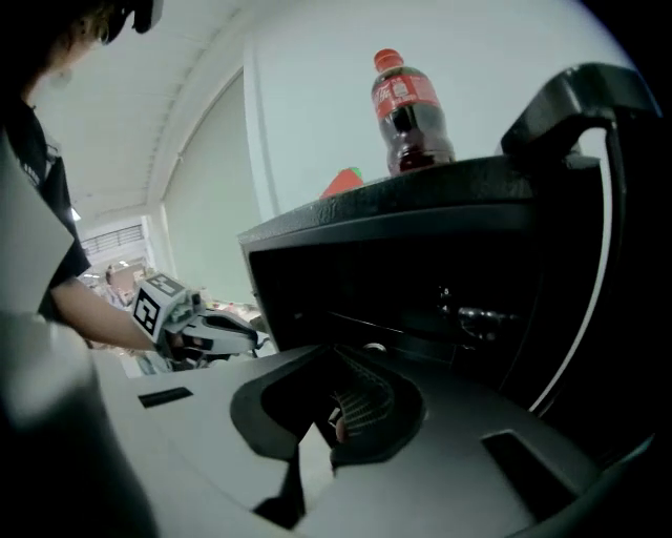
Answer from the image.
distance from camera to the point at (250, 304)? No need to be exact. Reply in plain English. Maybe 1397 mm.
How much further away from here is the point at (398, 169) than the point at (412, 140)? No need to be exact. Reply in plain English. By about 22 mm.
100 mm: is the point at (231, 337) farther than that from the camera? yes
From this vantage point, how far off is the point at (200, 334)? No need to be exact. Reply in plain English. The point at (200, 334) sits about 169 mm away.
